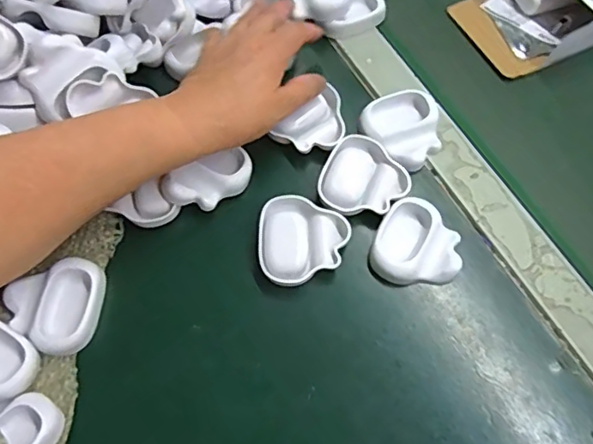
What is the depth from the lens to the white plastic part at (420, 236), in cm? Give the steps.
Edge pixels: (368, 260), (462, 260)
Actual size across the view ≈ 6.5 cm
Apparent size = 462 − 368 = 94 px
Focal length ≈ 530 px
Distance = focal length × actual size ÷ apparent size = 530 × 6.5 ÷ 94 = 36.6 cm
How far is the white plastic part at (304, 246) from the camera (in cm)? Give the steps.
Edge pixels: (257, 237), (350, 237)
Actual size across the view ≈ 6.6 cm
Apparent size = 350 − 257 = 93 px
Distance = focal length × actual size ÷ apparent size = 530 × 6.6 ÷ 93 = 37.6 cm
